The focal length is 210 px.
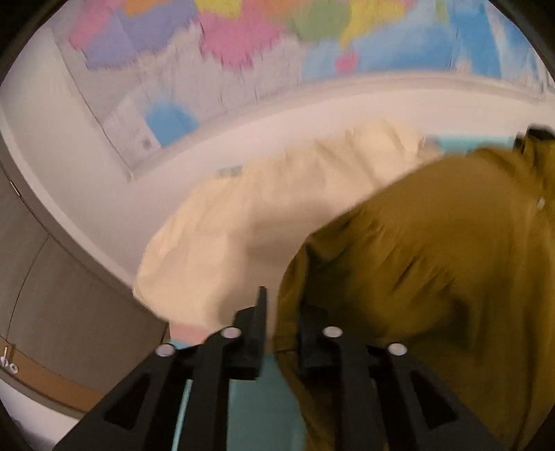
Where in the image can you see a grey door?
(52, 295)

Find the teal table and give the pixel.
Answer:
[264,409]

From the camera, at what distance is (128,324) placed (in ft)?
2.975

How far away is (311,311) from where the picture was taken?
93 mm

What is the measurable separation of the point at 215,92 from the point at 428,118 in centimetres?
42.9

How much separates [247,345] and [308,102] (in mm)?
403

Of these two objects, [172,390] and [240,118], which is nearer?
[172,390]

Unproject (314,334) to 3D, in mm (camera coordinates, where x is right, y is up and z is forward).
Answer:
(15, -38, 77)

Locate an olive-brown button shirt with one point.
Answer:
(434, 260)

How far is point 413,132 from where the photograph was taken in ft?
0.956

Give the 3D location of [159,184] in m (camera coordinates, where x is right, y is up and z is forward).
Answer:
(-0.399, 0.184, 0.623)

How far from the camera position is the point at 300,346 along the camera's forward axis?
7.3 cm

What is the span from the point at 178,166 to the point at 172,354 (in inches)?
23.63

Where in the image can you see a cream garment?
[260, 226]

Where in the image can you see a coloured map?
[278, 42]

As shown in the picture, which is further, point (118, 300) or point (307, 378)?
point (118, 300)

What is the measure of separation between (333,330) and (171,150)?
0.603 meters

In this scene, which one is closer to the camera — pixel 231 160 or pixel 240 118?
pixel 240 118

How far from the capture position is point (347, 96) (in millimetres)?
306

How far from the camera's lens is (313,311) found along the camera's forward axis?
92 mm

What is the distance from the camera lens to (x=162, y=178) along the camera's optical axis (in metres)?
0.598

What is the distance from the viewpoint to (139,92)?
36.5 centimetres
